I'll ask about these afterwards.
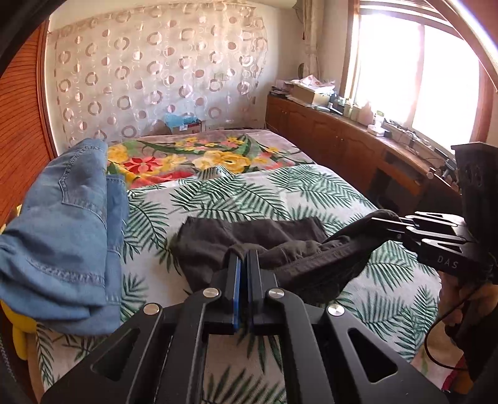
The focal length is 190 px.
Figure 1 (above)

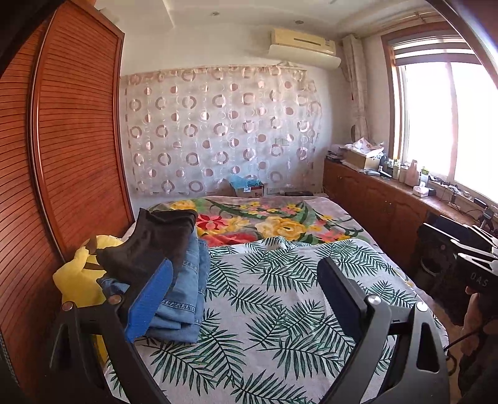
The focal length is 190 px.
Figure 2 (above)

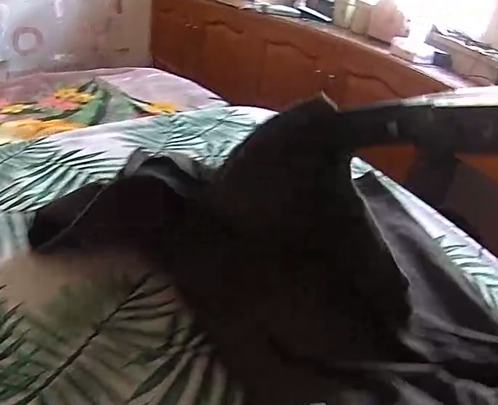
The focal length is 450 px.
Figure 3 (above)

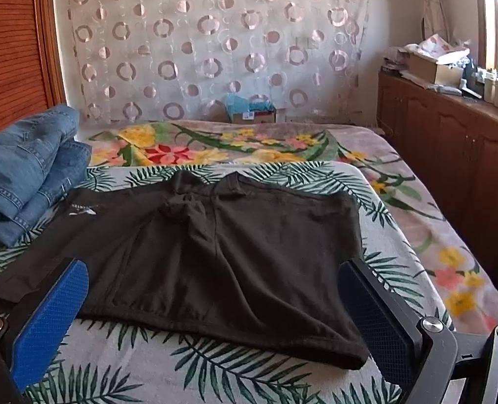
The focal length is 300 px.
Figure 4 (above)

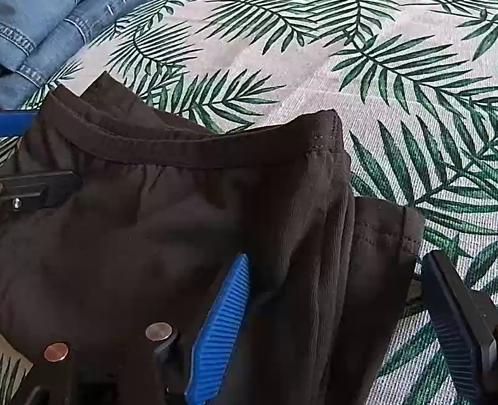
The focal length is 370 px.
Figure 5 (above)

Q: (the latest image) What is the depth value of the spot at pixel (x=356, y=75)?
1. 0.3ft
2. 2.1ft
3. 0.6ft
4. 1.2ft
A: 3. 0.6ft
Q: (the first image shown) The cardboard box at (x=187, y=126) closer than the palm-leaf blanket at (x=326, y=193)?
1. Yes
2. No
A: 2. No
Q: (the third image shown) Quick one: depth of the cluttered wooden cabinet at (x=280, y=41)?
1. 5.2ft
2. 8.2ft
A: 1. 5.2ft
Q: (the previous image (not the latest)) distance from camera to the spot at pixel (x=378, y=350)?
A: 0.3ft
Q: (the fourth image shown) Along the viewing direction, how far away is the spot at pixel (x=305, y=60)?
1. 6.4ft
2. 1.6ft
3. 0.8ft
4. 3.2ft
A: 1. 6.4ft
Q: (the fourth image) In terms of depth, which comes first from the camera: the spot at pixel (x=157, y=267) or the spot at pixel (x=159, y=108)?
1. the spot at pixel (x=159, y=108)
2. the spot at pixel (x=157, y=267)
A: 2. the spot at pixel (x=157, y=267)
